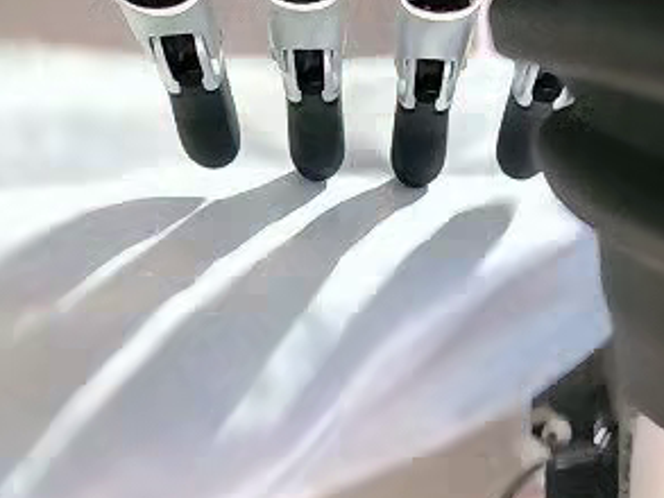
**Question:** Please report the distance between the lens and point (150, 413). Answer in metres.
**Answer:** 0.175 m or so.

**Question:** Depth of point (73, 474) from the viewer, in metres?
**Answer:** It's about 0.170 m away.

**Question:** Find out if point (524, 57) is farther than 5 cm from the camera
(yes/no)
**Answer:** yes

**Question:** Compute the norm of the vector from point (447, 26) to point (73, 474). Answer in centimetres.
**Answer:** I'd say 13.3 cm.

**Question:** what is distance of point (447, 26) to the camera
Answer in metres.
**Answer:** I'd say 0.142 m.

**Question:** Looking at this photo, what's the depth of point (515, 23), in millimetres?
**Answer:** Around 74 mm.

